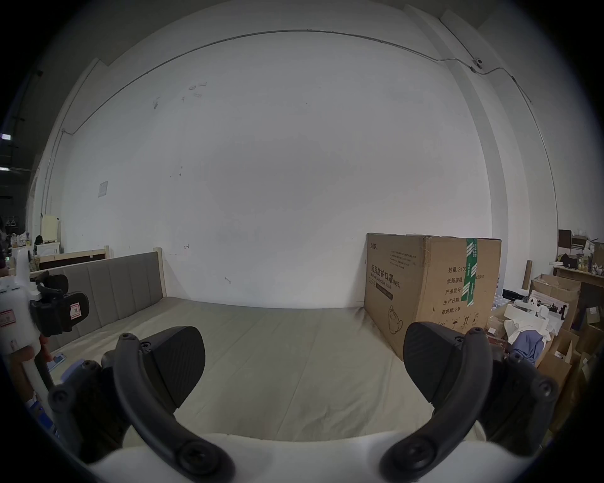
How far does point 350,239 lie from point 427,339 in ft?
3.563

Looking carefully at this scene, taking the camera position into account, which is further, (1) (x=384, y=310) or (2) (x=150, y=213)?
(2) (x=150, y=213)

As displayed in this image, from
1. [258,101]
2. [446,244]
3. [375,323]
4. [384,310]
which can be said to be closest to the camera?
[446,244]

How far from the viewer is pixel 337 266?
112.7 centimetres

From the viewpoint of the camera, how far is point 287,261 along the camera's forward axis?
3.696 ft

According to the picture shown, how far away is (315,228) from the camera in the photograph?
43.87 inches

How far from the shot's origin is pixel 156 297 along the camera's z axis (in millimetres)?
1009

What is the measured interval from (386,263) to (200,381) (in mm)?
928

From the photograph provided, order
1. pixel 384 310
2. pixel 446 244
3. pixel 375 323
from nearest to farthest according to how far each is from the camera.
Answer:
pixel 446 244 → pixel 384 310 → pixel 375 323

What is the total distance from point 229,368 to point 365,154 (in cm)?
138.2

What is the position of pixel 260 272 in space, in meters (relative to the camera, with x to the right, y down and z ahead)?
(-0.267, 0.201, 1.131)

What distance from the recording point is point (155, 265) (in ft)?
3.423

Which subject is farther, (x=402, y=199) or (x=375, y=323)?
(x=402, y=199)

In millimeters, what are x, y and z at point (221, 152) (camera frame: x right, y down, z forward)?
(-570, -634, 1087)

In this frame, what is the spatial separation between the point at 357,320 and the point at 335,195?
2.526 feet

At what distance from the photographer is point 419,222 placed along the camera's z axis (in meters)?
1.100

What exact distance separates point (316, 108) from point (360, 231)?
93.9 centimetres

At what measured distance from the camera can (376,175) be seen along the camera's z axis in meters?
1.084

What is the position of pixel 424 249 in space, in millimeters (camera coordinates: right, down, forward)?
(410, 26, 509)

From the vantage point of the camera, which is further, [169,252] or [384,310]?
[169,252]

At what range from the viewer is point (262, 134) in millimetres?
1078

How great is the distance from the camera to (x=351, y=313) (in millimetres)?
1023

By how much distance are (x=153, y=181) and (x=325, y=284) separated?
5.242 feet
